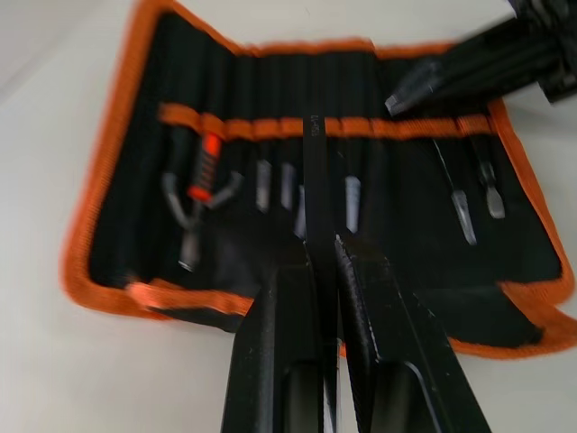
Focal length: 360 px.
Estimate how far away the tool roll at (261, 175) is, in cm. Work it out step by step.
Actual size ≈ 21.2 cm
Endpoints: (97, 149), (551, 222)
Size in the image = √((551 − 97)² + (222 − 149)²) = 460 px
Depth = focal length × actual size ÷ size in the image = 360 × 21.2 ÷ 460 = 16.6 cm
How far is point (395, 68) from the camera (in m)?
0.203
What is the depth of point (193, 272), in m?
0.158
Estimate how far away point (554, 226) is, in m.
0.154
